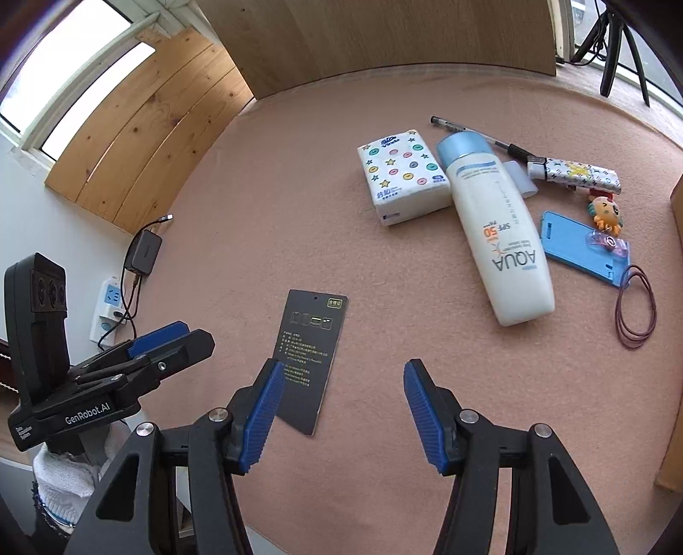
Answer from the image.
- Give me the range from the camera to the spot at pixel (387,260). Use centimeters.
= 17.8
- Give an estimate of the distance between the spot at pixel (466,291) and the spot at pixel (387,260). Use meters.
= 0.058
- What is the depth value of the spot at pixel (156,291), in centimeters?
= 30.6
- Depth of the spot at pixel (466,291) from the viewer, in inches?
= 5.9
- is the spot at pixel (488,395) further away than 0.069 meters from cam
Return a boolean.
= true
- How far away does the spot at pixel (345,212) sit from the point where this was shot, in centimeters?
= 20.8
